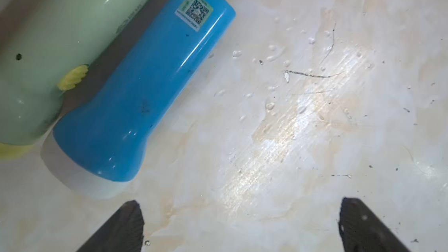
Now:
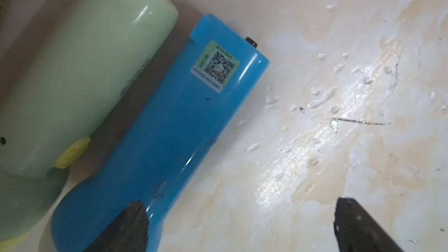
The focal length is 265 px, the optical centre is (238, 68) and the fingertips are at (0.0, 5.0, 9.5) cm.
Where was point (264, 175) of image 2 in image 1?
[230, 116]
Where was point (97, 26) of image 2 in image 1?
out of view
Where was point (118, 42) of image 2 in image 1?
out of view
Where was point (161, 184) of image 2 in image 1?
[148, 101]
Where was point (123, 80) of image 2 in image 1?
[120, 18]
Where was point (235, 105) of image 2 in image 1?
[210, 44]
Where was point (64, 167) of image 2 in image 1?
[66, 88]
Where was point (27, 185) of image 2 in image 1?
[34, 99]
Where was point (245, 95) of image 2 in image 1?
[217, 37]
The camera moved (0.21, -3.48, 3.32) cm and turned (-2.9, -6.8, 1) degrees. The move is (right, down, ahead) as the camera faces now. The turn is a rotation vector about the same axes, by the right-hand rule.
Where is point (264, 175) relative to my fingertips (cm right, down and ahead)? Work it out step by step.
In image 1: (230, 116)
Lens distortion: small
Corrected for the turn = (230, 116) rotated by (2.9, 6.8, -1) degrees = (262, 102)
Shift in y = 102 − 175 = -73 px
Pixels from centre = 102 − 68 = 34 px
Depth = (focal length × move down − pixels from centre × move ahead) / shift = (265 × (-3.48) − 34 × 3.32) / (-73) = (-922.2 − 112.88) / (-73) = -1035.08 / (-73) = 14.2 cm
Right of the camera ≈ 1.4 cm
Down from the camera ≈ 5.3 cm
From the fingertips = (right, down, depth) − fingertips = (1.4, 5.3, 14.2) − (0.0, 5.0, 9.5) = (1.4, 0.3, 4.7) cm
Between the fingers? no
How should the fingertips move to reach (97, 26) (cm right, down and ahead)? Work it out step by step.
In image 1: out of view, so can't triangulate
Estimated depth ≈ 9.9 cm
Right of the camera = (x − centre x) × depth / focal length = (97 − 238) × 9.9 / 265 = -5.3 cm
Down from the camera = (y − centre y) × depth / focal length = (26 − 68) × 9.9 / 265 = -1.6 cm
From the fingertips = (right, down, depth) − fingertips = (-5.3, -1.6, 9.9) − (0.0, 5.0, 9.5) = (-5.3, -6.6, 0.4) cm
Between the fingers? no
